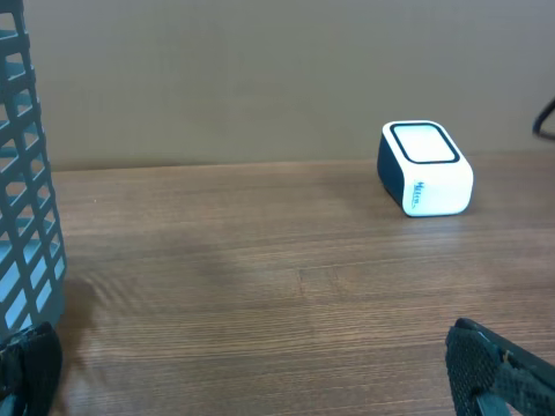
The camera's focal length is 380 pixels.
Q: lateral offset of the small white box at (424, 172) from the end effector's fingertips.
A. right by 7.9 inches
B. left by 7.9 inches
A. right by 7.9 inches
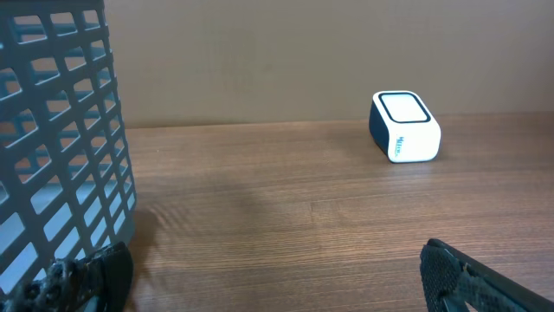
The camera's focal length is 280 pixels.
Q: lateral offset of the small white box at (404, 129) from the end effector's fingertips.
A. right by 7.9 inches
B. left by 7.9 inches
A. right by 7.9 inches
